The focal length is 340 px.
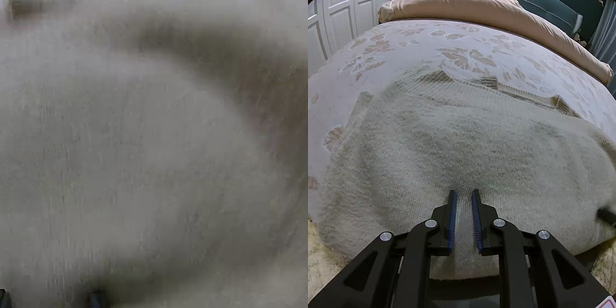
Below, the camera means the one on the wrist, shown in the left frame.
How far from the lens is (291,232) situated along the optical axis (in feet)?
0.484

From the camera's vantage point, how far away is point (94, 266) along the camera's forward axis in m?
0.128

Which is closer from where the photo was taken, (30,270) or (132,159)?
(30,270)

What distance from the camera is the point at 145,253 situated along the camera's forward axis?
133 mm

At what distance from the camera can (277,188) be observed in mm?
156

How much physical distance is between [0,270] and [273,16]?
0.851 feet

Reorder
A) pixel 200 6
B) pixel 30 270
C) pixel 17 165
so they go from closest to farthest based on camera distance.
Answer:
pixel 30 270, pixel 17 165, pixel 200 6

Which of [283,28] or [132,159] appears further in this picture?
[283,28]

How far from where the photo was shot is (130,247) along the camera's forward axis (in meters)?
0.133

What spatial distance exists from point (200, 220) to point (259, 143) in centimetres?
5.5

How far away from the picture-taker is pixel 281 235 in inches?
5.75

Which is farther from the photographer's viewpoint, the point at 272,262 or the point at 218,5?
the point at 218,5

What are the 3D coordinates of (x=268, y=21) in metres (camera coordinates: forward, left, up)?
(0.242, -0.095, 0.103)

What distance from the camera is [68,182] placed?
0.476 ft

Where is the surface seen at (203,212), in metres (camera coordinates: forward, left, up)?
(0.143, -0.021, -0.024)

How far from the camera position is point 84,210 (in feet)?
0.458

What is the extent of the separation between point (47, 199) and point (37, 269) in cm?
3.1

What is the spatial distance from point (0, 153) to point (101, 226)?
6.0 centimetres

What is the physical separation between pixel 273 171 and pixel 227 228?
0.131 ft

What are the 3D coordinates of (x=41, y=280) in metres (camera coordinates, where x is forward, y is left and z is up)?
(0.125, 0.044, -0.051)

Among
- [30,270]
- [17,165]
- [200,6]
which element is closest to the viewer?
[30,270]

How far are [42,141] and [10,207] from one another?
3.4 centimetres

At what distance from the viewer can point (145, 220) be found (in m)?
0.139
